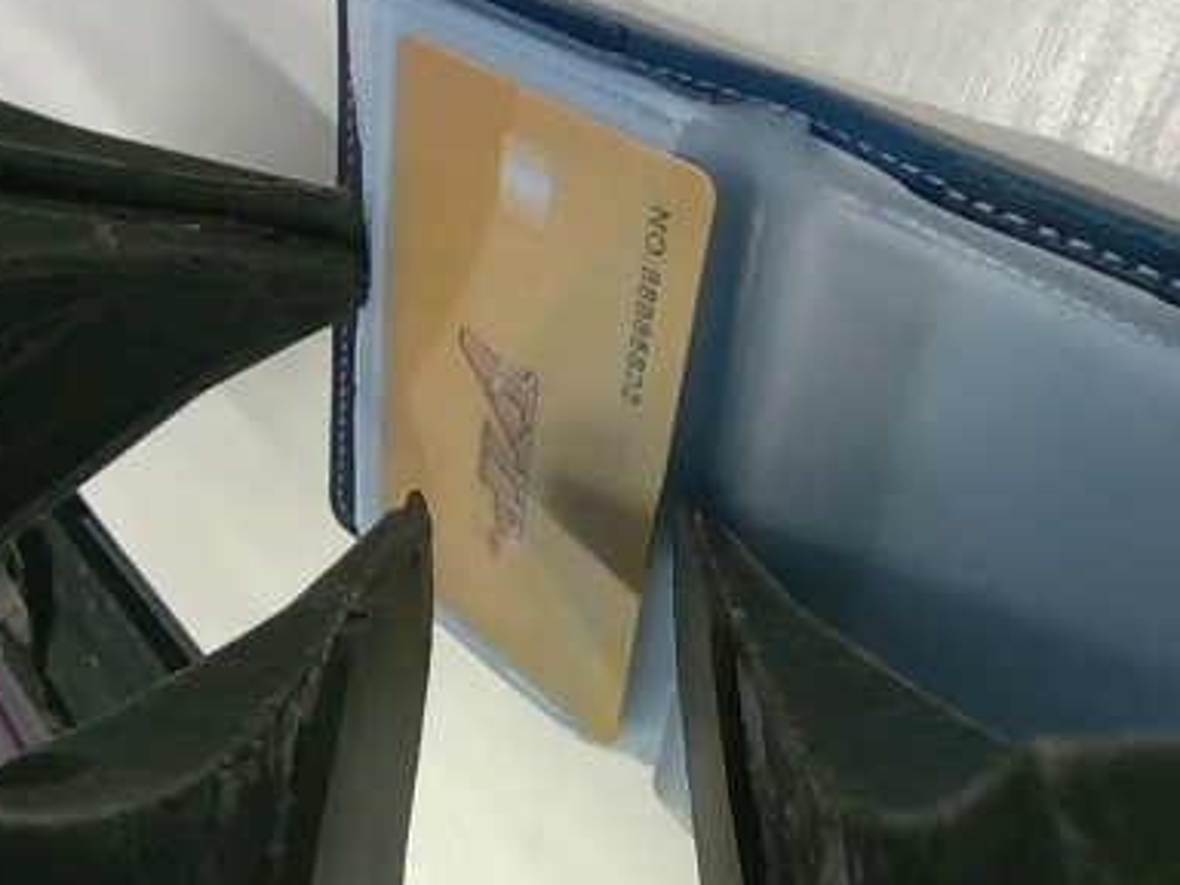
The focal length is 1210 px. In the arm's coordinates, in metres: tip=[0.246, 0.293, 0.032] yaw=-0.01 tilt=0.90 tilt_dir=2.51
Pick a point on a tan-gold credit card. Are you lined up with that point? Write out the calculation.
Tan-gold credit card: pixel (548, 235)
Spot straight below the gripper: (592, 518)
Offset right in the image ≈ -0.006 m
Offset up in the image ≈ 0.036 m
Image right, in the arm's axes = (cos(yaw), sin(yaw)) = (cos(-0.01), sin(-0.01)) = (1.000, -0.010)
Image up, in the arm's axes = (-sin(yaw), cos(yaw)) = (0.010, 1.000)
Move = offset right * image right + offset up * image up = -0.006 * (1.000, -0.010) + 0.036 * (0.010, 1.000) = (-0.006, 0.036) m
New position = tip + move = (0.246, 0.293) + (-0.006, 0.036) = (0.240, 0.329) m
Length of the move = sqrt((-0.006)^2 + 0.036^2) = 0.036 m
Lined up (within 0.02 m)? 0.036 >= 0.02, so no
